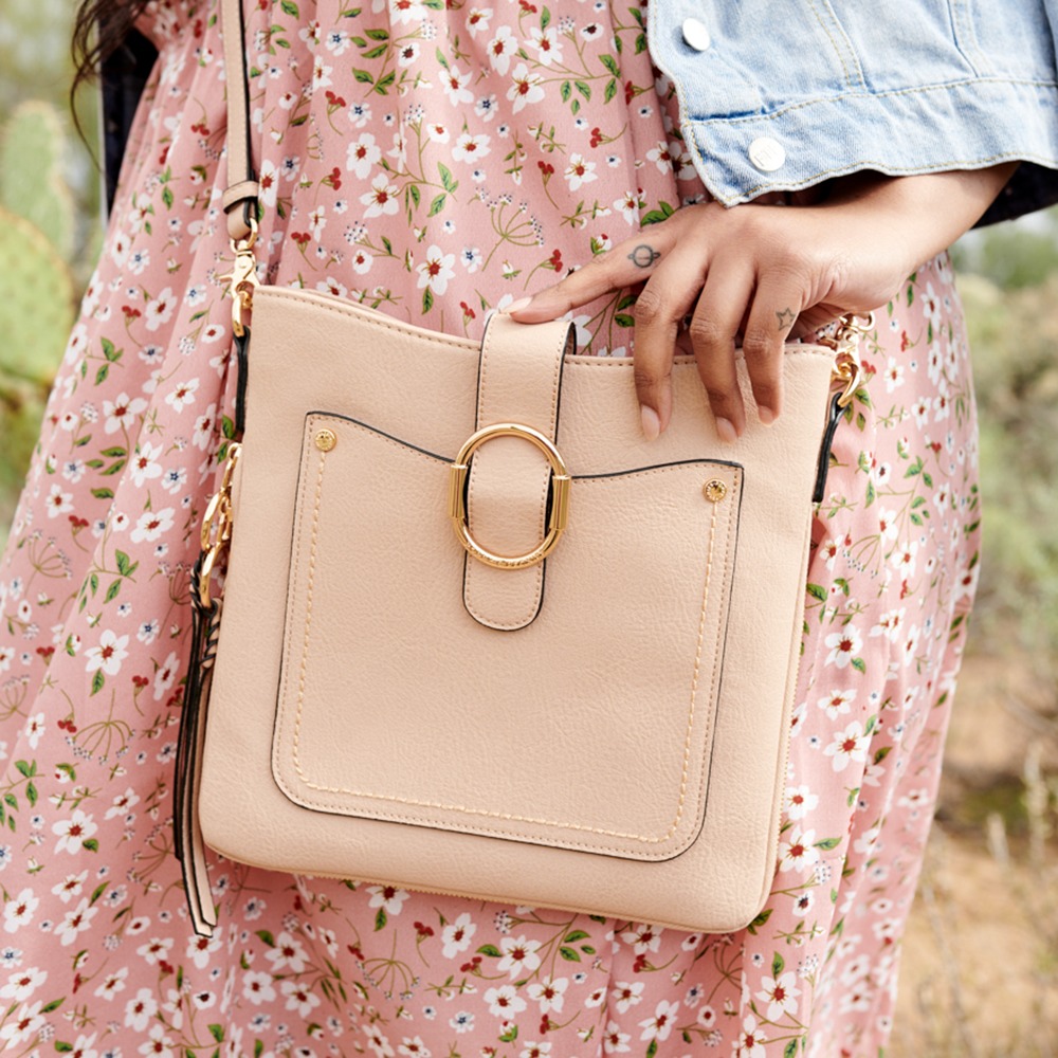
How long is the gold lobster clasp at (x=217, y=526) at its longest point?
About 72 mm.
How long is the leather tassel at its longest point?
About 162 mm.
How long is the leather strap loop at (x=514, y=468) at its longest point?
About 120 mm.
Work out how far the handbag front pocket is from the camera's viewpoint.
About 646 mm.
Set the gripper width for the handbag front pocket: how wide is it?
About 177 mm.
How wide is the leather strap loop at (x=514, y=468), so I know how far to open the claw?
About 31 mm.
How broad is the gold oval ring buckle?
About 48 mm.
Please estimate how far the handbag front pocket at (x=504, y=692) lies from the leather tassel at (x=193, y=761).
About 144 mm.
